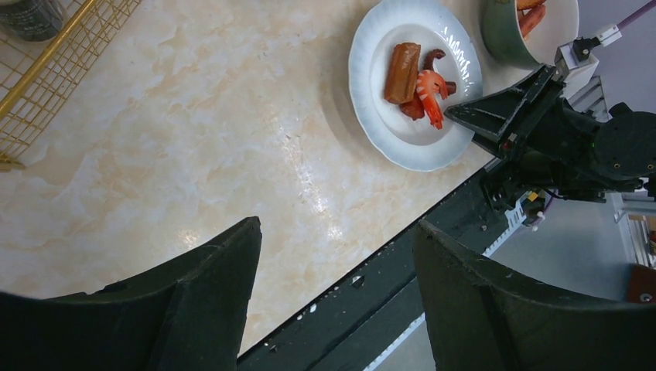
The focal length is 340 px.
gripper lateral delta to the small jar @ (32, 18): Left by 185 mm.
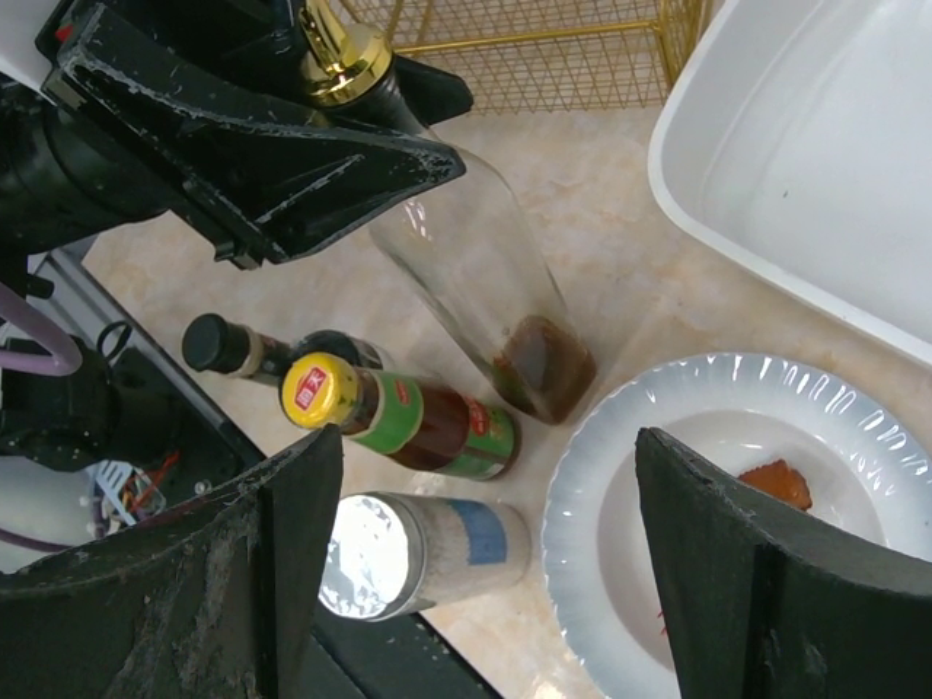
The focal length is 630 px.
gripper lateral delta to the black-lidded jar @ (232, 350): Left by 181 mm.
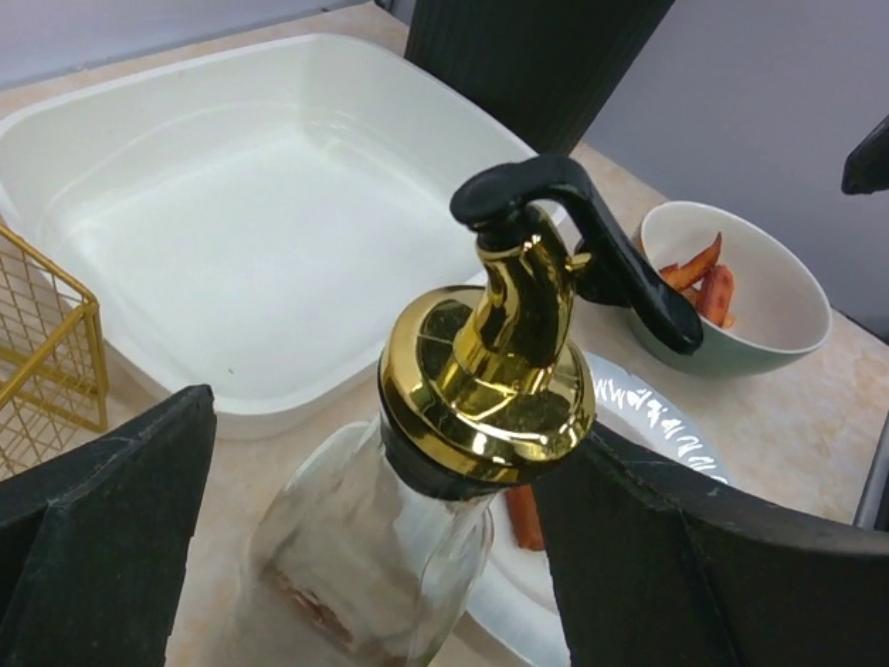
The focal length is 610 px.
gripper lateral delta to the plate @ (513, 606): Right by 75 mm.
